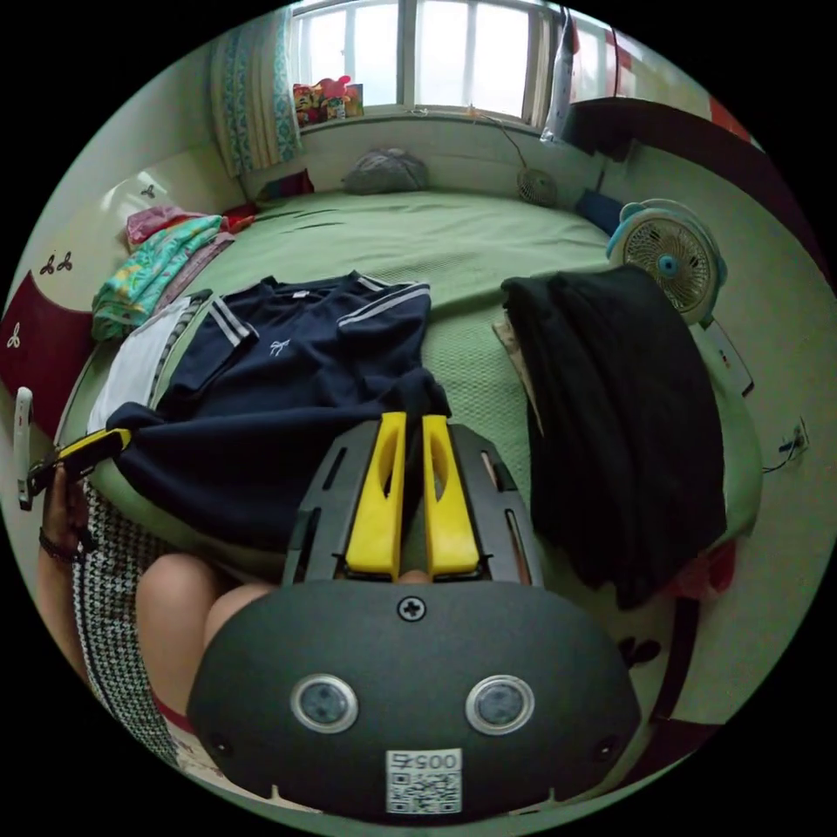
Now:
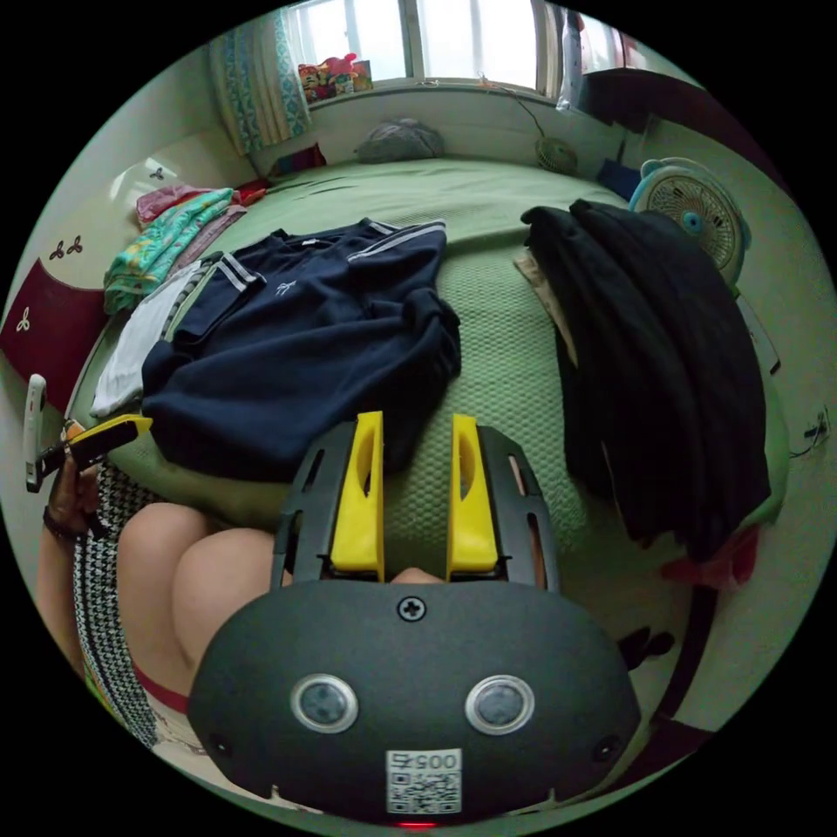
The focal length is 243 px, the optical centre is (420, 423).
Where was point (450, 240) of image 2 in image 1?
[434, 304]
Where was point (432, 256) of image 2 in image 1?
[417, 325]
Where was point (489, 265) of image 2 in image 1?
[470, 330]
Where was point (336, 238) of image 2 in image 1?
[326, 291]
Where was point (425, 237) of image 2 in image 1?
[411, 303]
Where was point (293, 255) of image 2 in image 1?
[284, 308]
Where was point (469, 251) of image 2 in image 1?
[451, 314]
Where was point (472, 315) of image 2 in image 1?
[453, 385]
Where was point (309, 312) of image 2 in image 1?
[302, 379]
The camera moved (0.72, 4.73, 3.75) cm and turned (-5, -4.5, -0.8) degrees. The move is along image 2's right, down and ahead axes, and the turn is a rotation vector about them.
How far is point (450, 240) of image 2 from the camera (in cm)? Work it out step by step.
Same point in image 1: (434, 304)
Lens distortion: too large to triangulate
Depth by eye ≈ 28.0 cm
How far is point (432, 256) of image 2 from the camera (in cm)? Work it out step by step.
Same point in image 1: (417, 325)
Lens distortion: too large to triangulate
Depth by eye ≈ 25.5 cm
